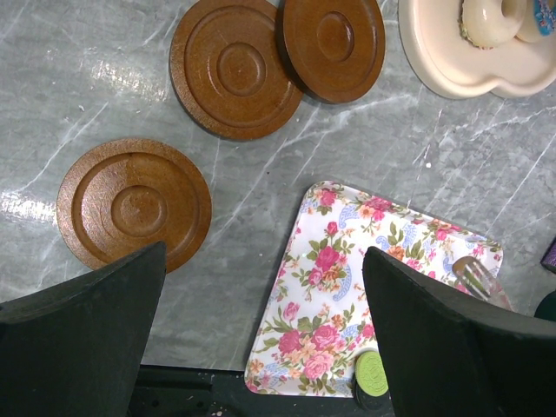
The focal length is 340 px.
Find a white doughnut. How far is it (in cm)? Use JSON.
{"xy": [491, 22], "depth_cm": 32.6}
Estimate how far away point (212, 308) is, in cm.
30.7
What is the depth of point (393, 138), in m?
0.345
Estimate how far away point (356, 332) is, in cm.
37.2
